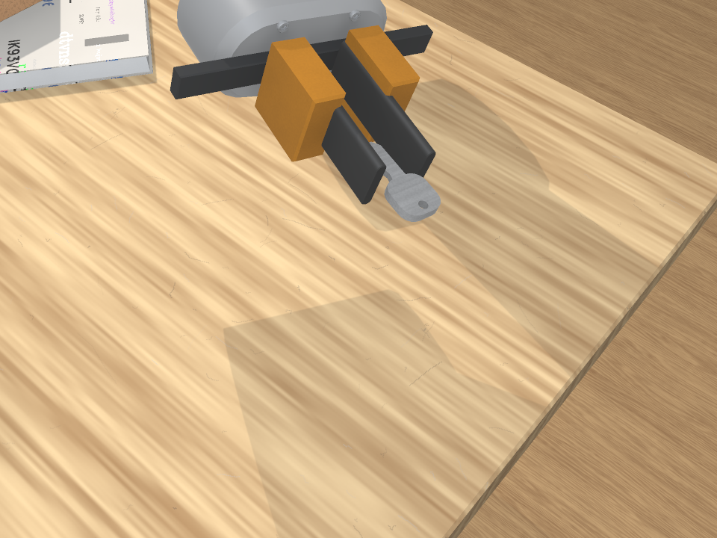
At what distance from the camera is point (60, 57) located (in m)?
0.572

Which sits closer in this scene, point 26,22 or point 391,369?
point 391,369

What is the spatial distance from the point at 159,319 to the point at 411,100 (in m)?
0.235

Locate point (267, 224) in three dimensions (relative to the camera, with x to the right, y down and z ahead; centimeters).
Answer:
(-5.6, -2.7, 50.5)

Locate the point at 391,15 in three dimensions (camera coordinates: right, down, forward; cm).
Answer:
(2.5, -19.4, 62.8)

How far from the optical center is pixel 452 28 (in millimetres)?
618

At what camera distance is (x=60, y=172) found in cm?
53.0

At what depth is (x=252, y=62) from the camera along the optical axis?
314 millimetres

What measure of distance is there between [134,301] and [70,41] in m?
0.225

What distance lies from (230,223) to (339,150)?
20.7 cm

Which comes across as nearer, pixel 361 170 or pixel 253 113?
pixel 361 170

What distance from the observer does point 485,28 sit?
1.965 meters

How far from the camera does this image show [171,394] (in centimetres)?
43.6

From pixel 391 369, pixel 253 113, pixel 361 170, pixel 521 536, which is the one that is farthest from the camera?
pixel 521 536

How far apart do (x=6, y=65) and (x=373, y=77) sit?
1.164 feet

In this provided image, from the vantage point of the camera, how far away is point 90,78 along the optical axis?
581 mm

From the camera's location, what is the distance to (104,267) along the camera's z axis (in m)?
0.485

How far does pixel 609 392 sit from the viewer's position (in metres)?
1.389

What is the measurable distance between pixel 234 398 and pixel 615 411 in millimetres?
1070

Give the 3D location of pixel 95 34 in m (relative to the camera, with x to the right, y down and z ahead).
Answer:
(-0.188, -0.167, 0.587)

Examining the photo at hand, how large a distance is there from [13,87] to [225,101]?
0.150m

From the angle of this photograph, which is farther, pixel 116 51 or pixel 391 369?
pixel 116 51

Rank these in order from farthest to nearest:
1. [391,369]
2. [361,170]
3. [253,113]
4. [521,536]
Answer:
[521,536] → [253,113] → [391,369] → [361,170]
